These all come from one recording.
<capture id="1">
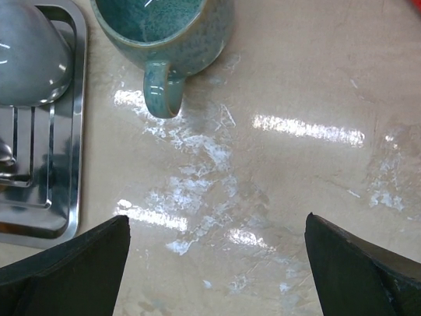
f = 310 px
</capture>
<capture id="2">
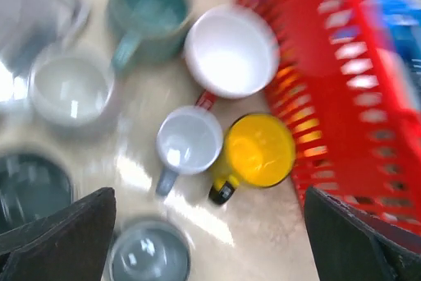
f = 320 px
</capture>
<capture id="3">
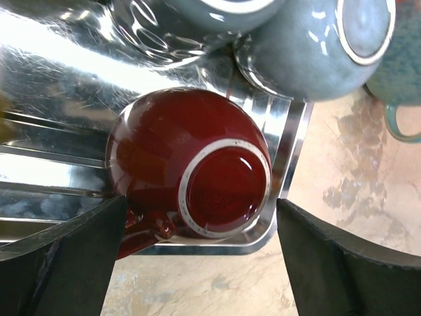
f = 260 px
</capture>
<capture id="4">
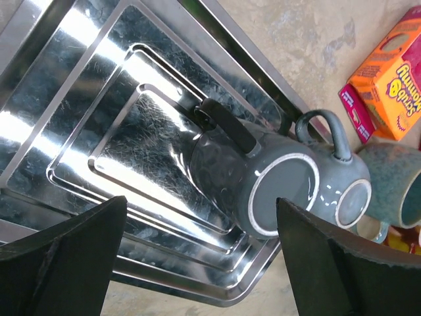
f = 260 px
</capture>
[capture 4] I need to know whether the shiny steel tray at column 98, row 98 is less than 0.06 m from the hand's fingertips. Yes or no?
No.

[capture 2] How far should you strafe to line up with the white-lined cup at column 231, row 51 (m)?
0.025 m right.

